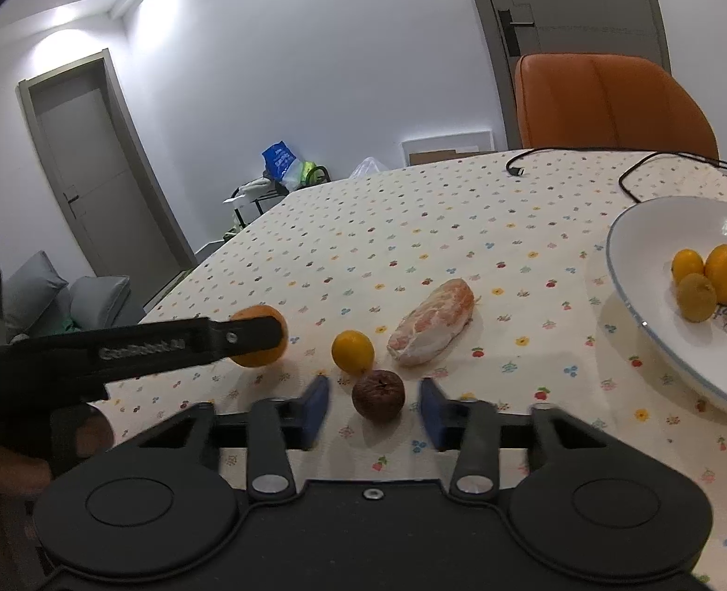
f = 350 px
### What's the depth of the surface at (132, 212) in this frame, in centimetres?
approx. 224.6 cm

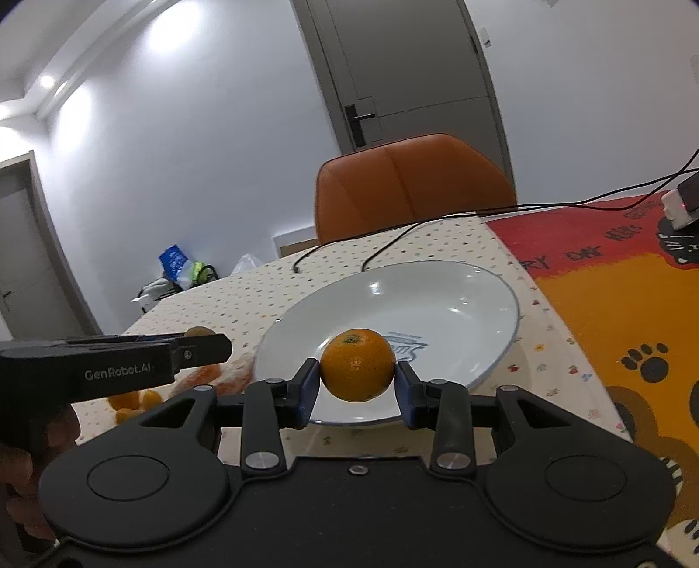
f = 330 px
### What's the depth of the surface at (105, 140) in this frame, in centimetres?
approx. 163.3 cm

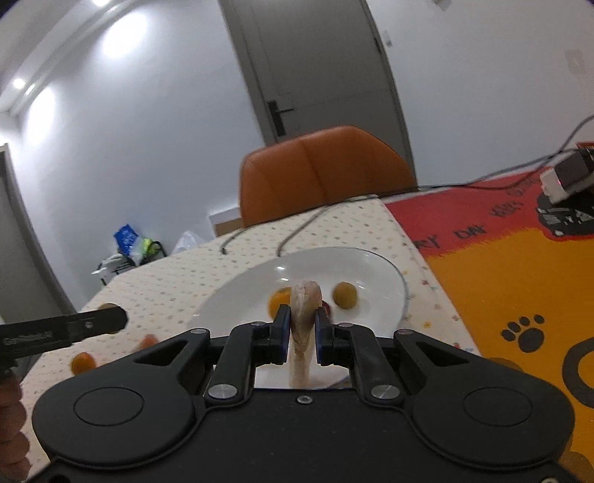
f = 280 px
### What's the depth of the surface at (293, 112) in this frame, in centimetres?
approx. 157.3 cm

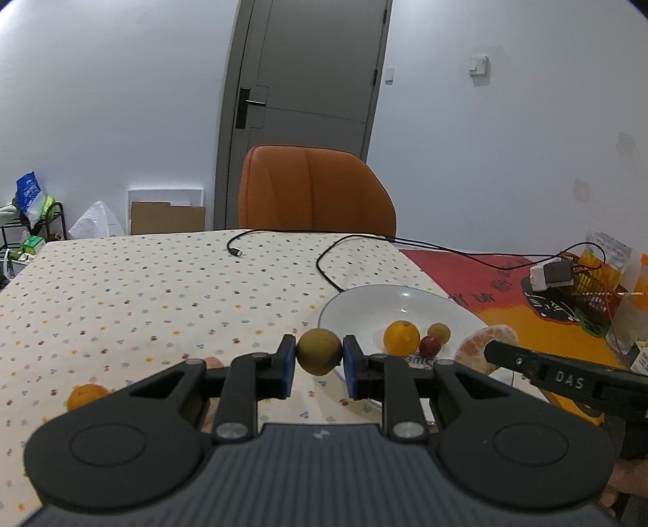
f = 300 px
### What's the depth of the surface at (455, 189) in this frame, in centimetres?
approx. 110.1 cm

